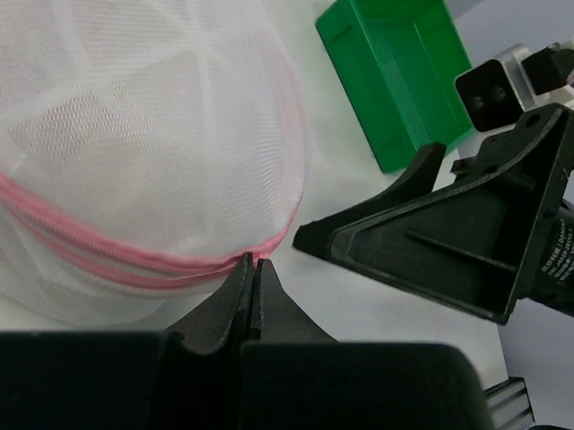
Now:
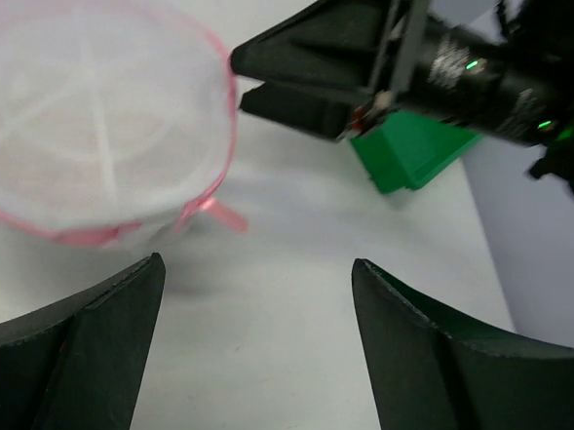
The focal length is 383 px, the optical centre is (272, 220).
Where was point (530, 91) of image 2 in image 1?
out of view
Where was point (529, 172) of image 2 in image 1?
moved
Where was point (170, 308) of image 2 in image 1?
hidden
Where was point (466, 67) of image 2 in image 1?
moved
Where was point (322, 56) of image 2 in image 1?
moved
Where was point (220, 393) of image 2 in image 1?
hidden
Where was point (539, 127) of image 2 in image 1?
moved
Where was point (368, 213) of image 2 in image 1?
[370, 192]
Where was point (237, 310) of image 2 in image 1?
hidden
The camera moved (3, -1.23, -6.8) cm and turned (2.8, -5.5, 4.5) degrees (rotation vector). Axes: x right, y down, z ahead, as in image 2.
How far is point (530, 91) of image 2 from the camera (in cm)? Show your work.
Match in image 1: out of view, so can't triangulate
Estimated depth ≈ 22.3 cm
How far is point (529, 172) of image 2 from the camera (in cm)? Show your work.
Match in image 1: it moved, so can't triangulate
Estimated depth ≈ 23.2 cm
